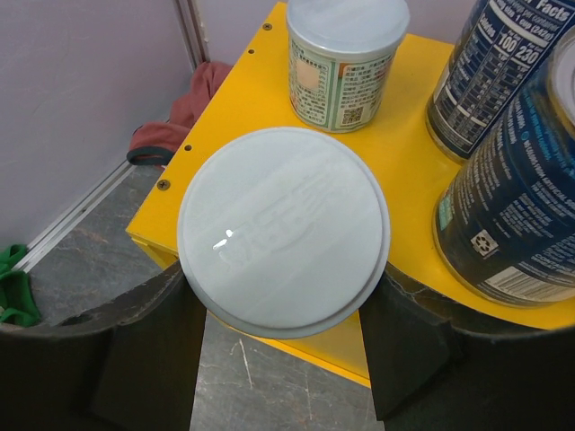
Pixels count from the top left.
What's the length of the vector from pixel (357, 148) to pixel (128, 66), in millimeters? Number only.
548
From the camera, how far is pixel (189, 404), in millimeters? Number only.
111
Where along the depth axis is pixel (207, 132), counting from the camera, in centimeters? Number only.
24.0
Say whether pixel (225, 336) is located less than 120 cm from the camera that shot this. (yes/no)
yes
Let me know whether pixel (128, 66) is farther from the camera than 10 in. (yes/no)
yes
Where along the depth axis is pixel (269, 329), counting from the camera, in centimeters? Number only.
10.0
